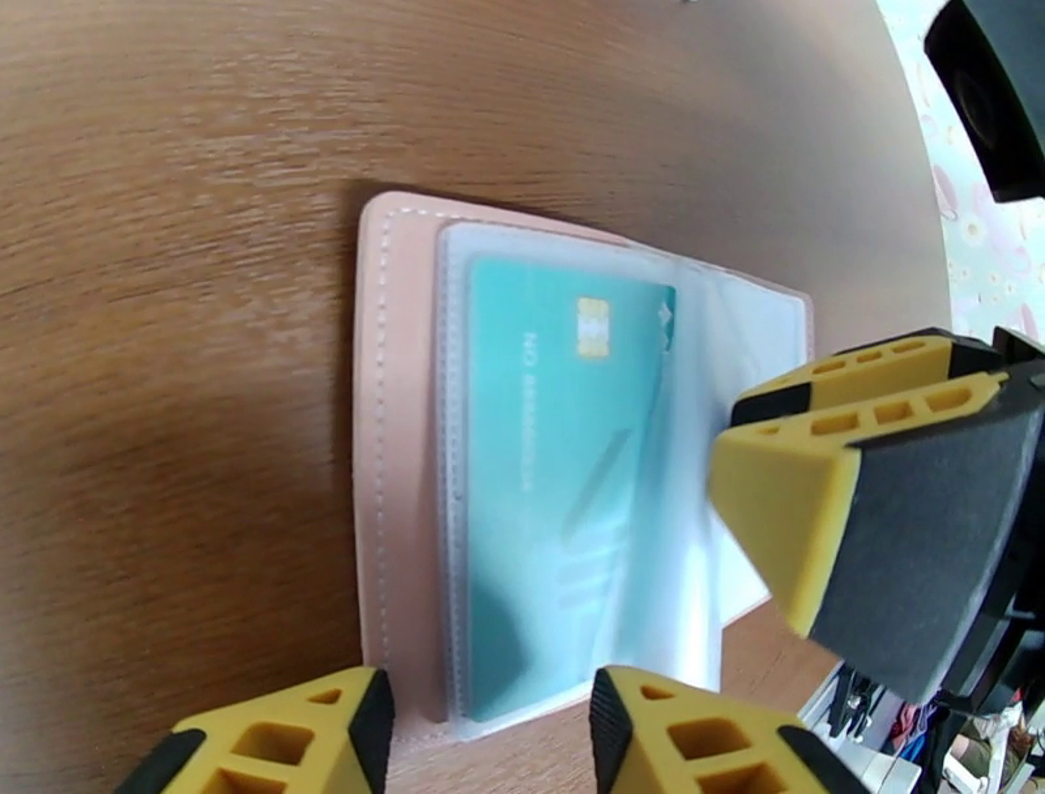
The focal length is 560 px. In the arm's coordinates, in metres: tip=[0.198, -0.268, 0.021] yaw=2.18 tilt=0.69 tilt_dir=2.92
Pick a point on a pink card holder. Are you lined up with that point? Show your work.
Pink card holder: pixel (392, 457)
Going straight down, the gripper lands at: (486, 663)
Error right in the image ~ -0.017 m
Error up in the image ~ 0.041 m
Image right, in the arm's axes = (cos(yaw), sin(yaw)) = (cos(2.18), sin(2.18)) = (-0.572, 0.820)
Image up, in the arm's axes = (-sin(yaw), cos(yaw)) = (-0.820, -0.572)
Move = error right * image right + error up * image up = -0.017 * (-0.572, 0.820) + 0.041 * (-0.820, -0.572) = (-0.024, -0.037) m
New position = tip + move = (0.198, -0.268) + (-0.024, -0.037) = (0.174, -0.305) m
Distance to move = sqrt((-0.024)**2 + (-0.037)**2) = 0.044 m
Lined up (within 0.02 m)? 0.044 >= 0.02, so no
